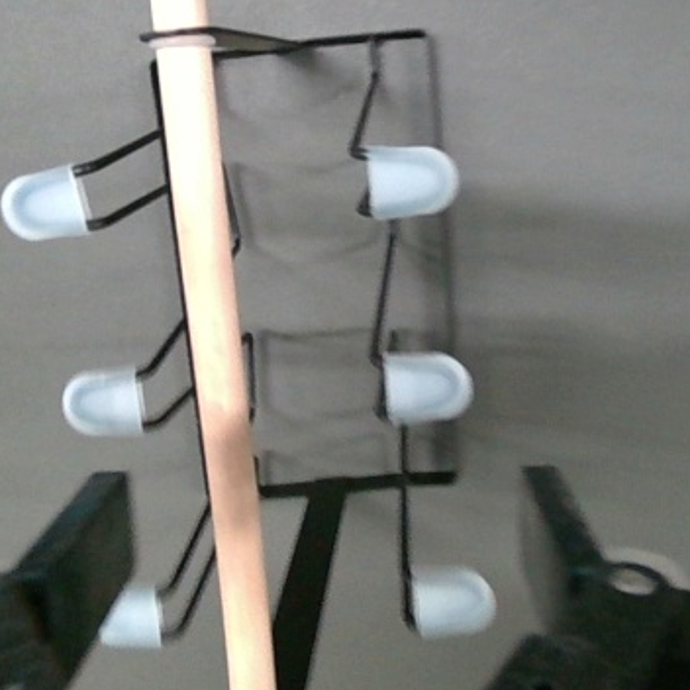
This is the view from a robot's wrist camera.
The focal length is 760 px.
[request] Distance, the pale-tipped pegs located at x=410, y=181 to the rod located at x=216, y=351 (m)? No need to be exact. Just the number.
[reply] 0.07
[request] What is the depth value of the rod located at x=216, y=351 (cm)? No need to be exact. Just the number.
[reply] 20
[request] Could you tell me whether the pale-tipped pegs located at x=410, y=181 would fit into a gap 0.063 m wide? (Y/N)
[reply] Y
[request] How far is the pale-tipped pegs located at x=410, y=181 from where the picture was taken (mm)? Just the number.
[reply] 214
